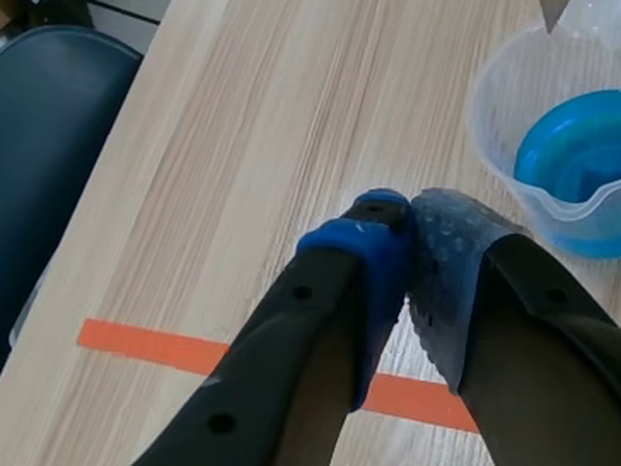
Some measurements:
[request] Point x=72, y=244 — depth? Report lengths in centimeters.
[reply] 51.8 centimeters.
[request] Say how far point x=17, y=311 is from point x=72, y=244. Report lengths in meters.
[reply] 0.116 meters.
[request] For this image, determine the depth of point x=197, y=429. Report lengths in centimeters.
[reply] 6.8 centimeters.
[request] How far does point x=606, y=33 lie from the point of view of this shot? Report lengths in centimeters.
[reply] 27.8 centimeters.
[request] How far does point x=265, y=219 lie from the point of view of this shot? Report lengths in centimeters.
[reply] 43.3 centimeters.
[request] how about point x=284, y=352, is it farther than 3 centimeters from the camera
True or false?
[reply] True.
